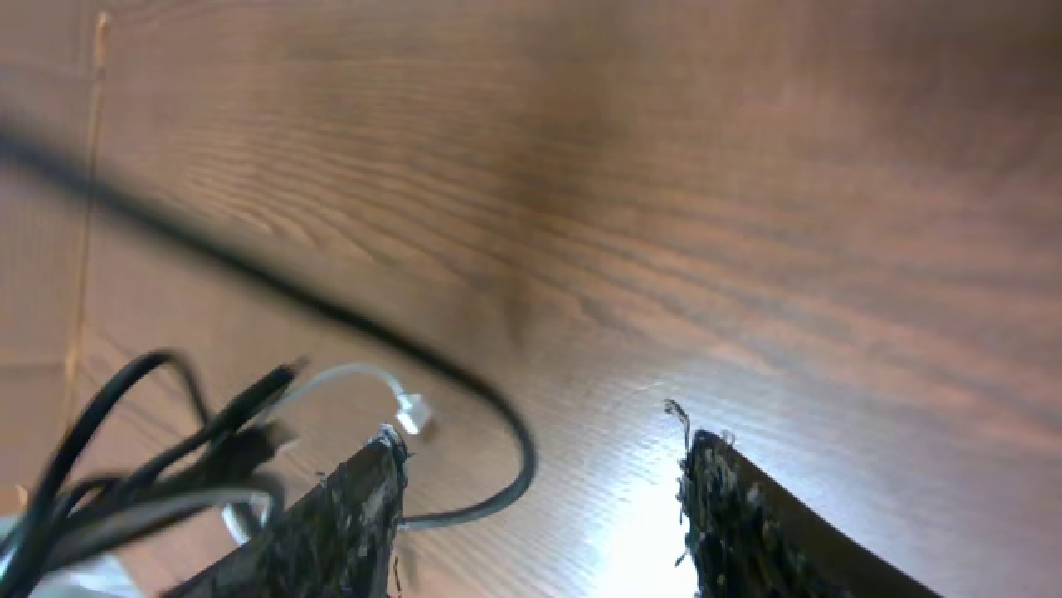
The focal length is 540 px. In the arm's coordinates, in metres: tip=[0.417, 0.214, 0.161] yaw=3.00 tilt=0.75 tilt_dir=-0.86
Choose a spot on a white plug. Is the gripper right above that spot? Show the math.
White plug: pixel (415, 414)
Going straight down, the gripper lands at: (752, 391)
Gap right in the picture ≈ -0.210 m
Gap up in the picture ≈ -0.033 m
Picture right, in the arm's axes = (cos(yaw), sin(yaw)) = (cos(3.00), sin(3.00)) = (-0.990, 0.141)
Picture up, in the arm's axes = (-sin(yaw), cos(yaw)) = (-0.141, -0.990)
Move = gap right * picture right + gap up * picture up = -0.210 * (-0.990, 0.141) + (-0.033) * (-0.141, -0.990) = (0.213, 0.003) m
Target = tip + move = (0.417, 0.214) + (0.213, 0.003) = (0.630, 0.217) m
Distance to move = sqrt(0.213^2 + 0.003^2) = 0.213 m
Lined up (within 0.02 m)? 0.213 >= 0.02, so no
